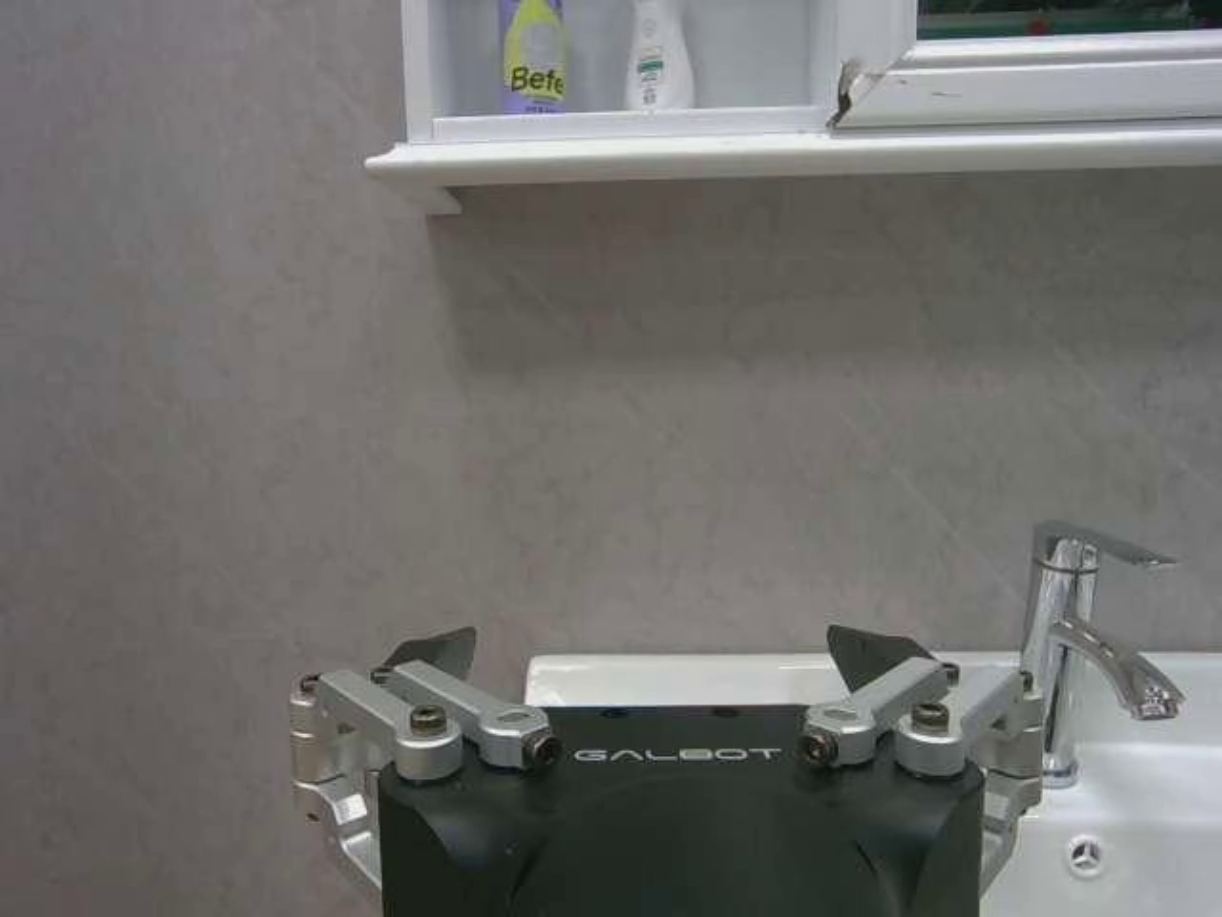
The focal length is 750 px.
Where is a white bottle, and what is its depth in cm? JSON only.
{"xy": [659, 67], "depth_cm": 50.1}
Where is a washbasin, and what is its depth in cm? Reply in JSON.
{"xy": [1127, 841], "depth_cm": 50.2}
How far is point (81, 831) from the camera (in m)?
0.68
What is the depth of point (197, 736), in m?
0.66
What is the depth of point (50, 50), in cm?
58.4
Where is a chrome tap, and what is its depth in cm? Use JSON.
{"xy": [1062, 639], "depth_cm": 51.2}
